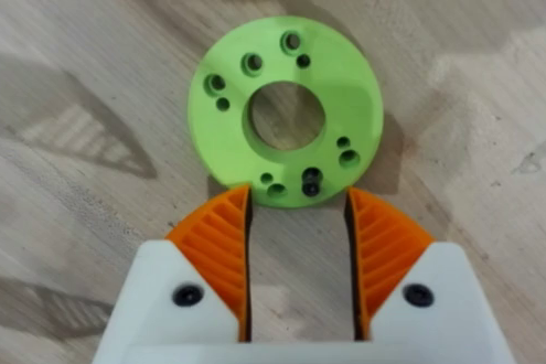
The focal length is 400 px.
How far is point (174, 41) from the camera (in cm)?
18.9
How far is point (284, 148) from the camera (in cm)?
20.4
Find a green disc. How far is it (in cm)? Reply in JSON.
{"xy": [284, 49], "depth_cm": 18.3}
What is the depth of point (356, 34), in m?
0.18
